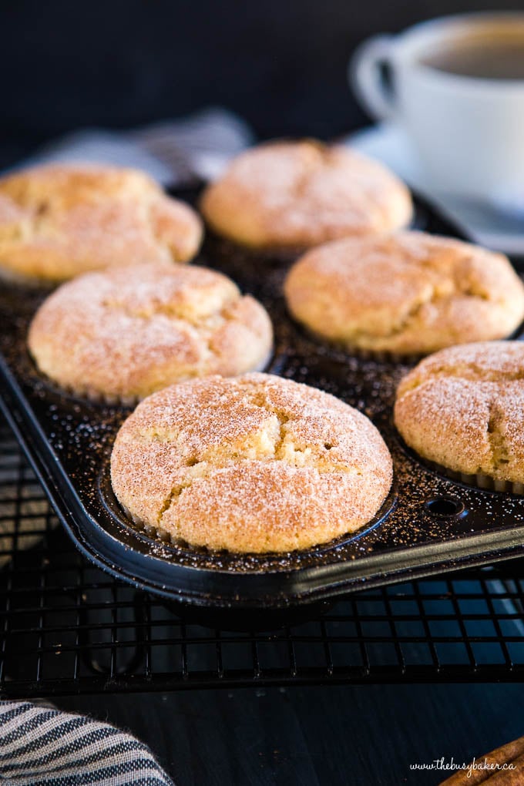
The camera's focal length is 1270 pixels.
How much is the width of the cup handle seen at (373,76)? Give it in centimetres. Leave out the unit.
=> 2.1
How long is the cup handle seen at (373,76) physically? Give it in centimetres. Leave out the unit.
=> 3.8
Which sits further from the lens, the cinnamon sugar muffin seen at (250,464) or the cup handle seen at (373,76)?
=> cup handle
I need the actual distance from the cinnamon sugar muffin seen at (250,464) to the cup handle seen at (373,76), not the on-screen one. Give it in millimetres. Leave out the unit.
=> 280
